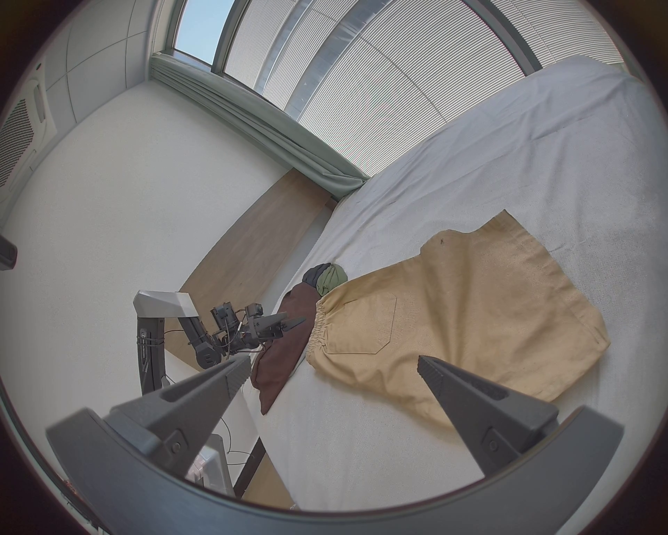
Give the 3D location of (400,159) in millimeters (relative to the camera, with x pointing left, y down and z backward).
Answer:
(-394, -633, -911)

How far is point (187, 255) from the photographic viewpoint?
0.832 m

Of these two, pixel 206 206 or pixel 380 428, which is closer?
pixel 380 428

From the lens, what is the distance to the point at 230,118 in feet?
3.344

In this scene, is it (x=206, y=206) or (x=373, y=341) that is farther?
(x=206, y=206)

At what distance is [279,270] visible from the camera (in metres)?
1.074

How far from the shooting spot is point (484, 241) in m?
0.223

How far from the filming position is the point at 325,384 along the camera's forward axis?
0.329m

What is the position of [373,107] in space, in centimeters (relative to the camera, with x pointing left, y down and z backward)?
(-25.0, -98.6, -86.1)

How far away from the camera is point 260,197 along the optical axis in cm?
112.6

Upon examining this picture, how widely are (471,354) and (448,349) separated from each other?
2.7cm

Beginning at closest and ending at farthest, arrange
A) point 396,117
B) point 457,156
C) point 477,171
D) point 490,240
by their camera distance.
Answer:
point 490,240, point 477,171, point 457,156, point 396,117

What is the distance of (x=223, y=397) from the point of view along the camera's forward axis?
2.40 inches

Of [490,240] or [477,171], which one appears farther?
[477,171]

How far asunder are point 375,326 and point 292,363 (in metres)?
0.289

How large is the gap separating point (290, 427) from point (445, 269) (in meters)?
0.431

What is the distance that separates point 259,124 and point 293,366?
1475 mm

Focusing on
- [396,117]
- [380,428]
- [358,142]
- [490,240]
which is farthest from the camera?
[358,142]

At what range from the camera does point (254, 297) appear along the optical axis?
95.3cm

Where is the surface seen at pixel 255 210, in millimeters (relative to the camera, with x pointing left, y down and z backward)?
(500, -375, -1089)

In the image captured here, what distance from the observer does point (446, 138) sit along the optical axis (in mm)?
585

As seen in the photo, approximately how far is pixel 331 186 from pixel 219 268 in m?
0.940

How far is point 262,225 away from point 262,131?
28.33 inches
